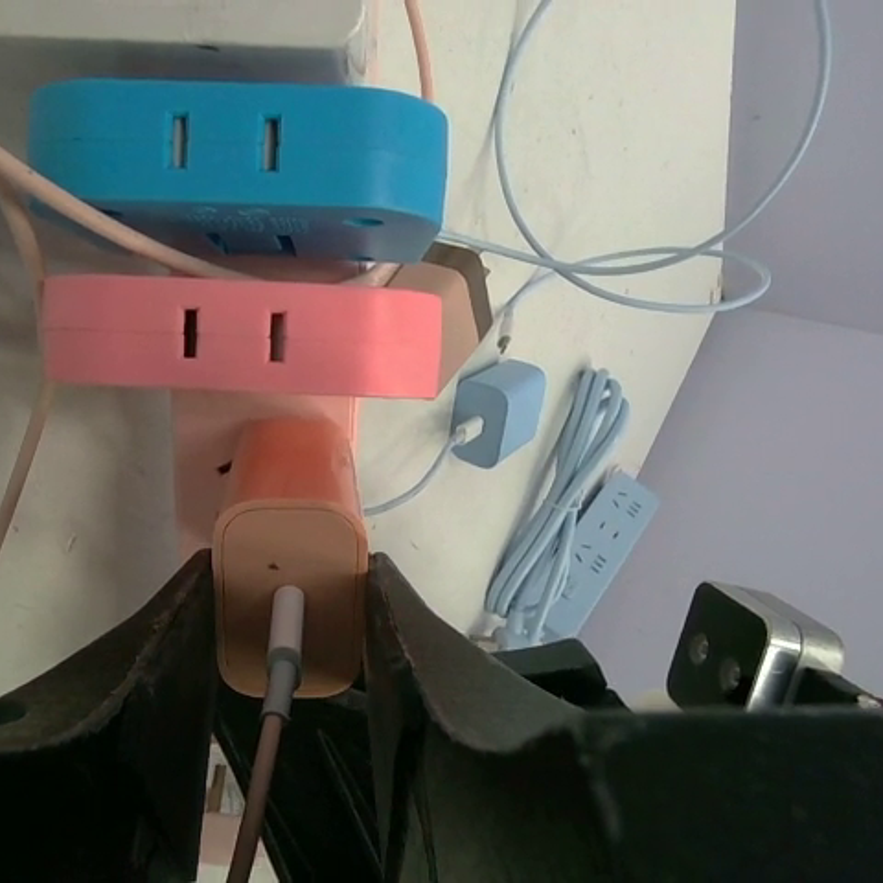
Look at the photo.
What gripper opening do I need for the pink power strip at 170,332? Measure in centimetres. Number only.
1.6

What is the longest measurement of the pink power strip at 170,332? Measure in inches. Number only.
2.4

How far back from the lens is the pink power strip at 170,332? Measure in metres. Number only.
0.107

